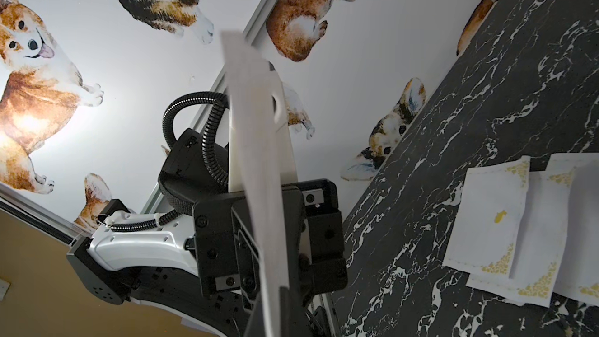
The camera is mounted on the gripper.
Q1. In the direction the gripper is pointing, how far off is the stationery paper at (x=482, y=241), in cm?
A1. Approx. 21.7 cm.

Q2. What is the lateral distance, with direction, from the gripper tips to the stationery paper at (x=482, y=241), in cm?
A2. Right: 24.6 cm.

